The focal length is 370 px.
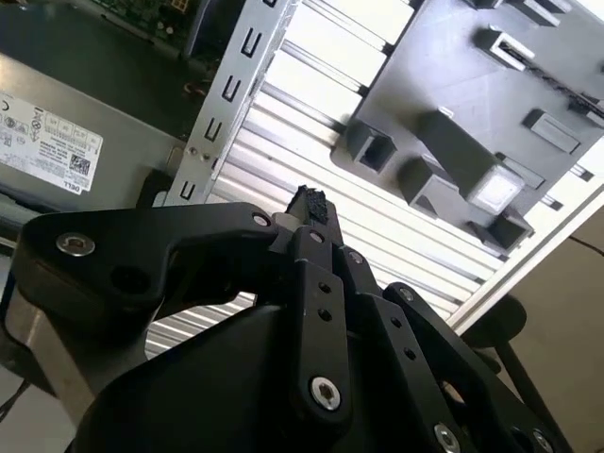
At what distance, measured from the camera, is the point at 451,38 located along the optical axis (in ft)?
1.013

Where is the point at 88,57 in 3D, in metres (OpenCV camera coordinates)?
(-0.131, -0.104, 0.227)

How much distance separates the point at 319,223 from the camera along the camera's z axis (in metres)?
0.136

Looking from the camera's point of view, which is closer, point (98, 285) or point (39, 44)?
point (98, 285)

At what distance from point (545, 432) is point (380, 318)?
42mm

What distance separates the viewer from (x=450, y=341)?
3.90 inches

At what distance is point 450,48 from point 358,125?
9.8 centimetres

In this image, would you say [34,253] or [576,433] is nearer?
[34,253]

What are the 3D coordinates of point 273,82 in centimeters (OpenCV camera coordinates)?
(-2.5, -12.8, 33.2)

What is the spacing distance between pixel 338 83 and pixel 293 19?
0.211 feet

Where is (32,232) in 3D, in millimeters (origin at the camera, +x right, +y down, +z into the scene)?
(-49, 1, 67)

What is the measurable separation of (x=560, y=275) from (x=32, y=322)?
180.2 centimetres

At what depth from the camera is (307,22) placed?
1.008ft

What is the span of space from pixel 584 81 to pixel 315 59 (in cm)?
23.7

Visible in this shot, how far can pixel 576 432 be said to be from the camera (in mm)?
2127

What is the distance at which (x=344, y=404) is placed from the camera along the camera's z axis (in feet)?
0.205

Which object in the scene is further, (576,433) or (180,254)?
(576,433)

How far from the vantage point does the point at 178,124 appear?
0.707 ft

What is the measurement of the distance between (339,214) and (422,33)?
0.186 meters

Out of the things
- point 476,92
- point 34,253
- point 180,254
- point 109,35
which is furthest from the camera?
point 476,92

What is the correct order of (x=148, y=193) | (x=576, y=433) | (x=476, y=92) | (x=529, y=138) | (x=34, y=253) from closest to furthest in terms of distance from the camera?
(x=34, y=253)
(x=148, y=193)
(x=476, y=92)
(x=529, y=138)
(x=576, y=433)

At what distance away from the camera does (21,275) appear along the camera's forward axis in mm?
66

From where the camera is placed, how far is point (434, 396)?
73 millimetres
